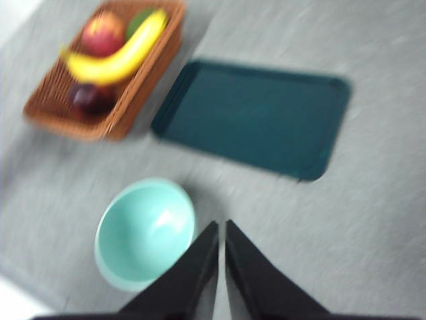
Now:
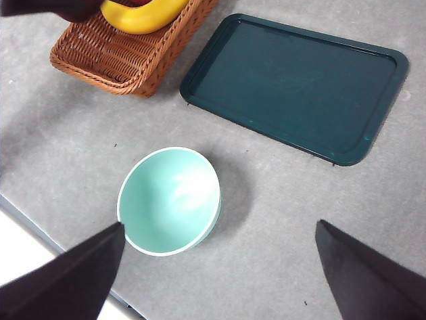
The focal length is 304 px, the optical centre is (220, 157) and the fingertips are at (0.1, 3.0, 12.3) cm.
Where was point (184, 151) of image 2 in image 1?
[158, 186]
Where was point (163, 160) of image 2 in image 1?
[138, 196]
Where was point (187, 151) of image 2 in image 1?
[161, 186]
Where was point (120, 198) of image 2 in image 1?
[97, 237]
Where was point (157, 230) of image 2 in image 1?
[137, 263]
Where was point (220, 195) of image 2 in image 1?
[195, 223]
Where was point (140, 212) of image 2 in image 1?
[120, 248]
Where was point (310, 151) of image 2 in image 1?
[276, 172]
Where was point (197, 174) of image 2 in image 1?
[172, 206]
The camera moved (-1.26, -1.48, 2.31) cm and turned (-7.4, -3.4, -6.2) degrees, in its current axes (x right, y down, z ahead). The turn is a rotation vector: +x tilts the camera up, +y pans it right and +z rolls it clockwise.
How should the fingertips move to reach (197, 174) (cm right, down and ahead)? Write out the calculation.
In image 1: (172, 206)
Lens distortion: small
Without the rotation = (172, 206) rotated by (7.4, 3.4, 6.2) degrees = (188, 162)
Disparity in y = 162 - 174 = -12 px
Pixels from centre = 162 - 157 = 5 px
Depth = (focal length × move down - pixels from centre × move ahead) / disparity = (304 × (-1.48) - 5 × 2.31) / (-12) = (-449.92 - 11.55) / (-12) = -461.47 / (-12) = 38.5 cm
Right of the camera = (x - centre x) × depth / focal length = (197 - 220) × 38.5 / 304 = -2.9 cm
Down from the camera = (y - centre y) × depth / focal length = (174 - 157) × 38.5 / 304 = 2.2 cm
Offset = (right, down, depth) - fingertips = (-2.9, 2.2, 38.5) - (0.1, 3.0, 12.3) = (-3.0, -0.8, 26.2) cm
Is that point where the fingertips would close? no
